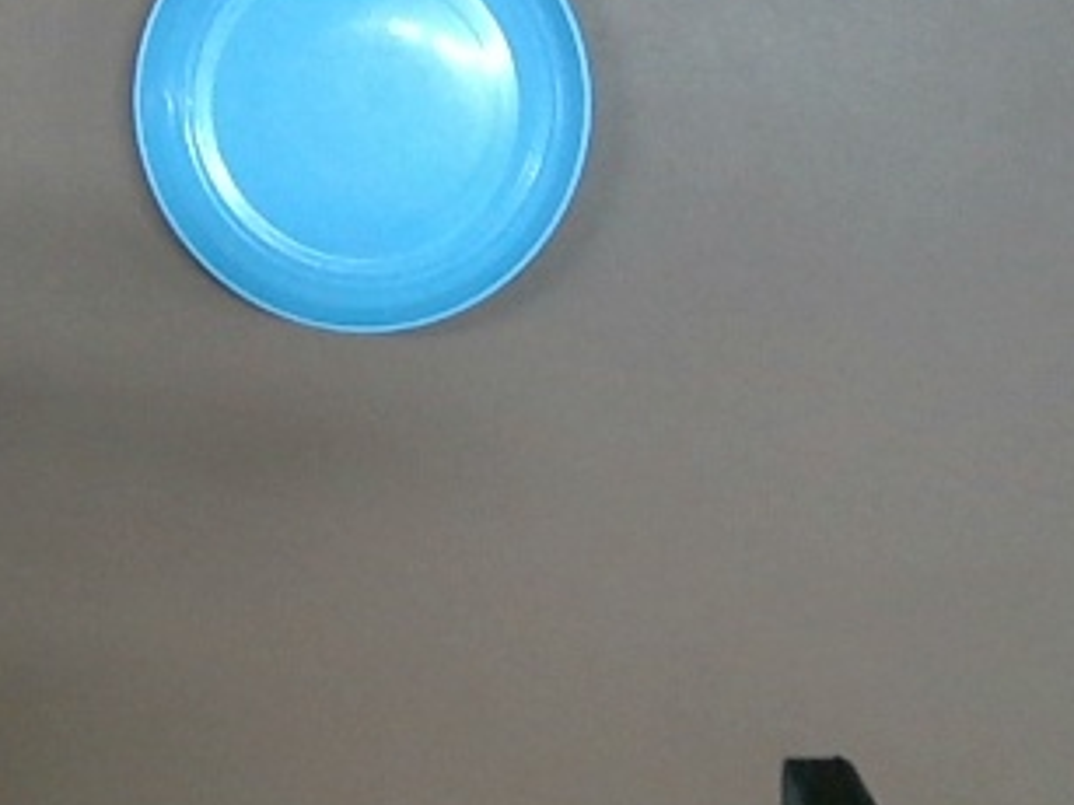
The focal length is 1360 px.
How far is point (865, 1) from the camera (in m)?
0.602
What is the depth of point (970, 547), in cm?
63.9
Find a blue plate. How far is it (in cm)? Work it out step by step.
Location: (365, 89)
Endpoints: (134, 103), (589, 103)
Size in the image = 589 - 134 = 455 px
True size ≈ 19.7 cm
Depth = focal length · true size / size in the image = 1360 · 19.7 / 455 = 58.9 cm
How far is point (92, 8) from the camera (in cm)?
60.0
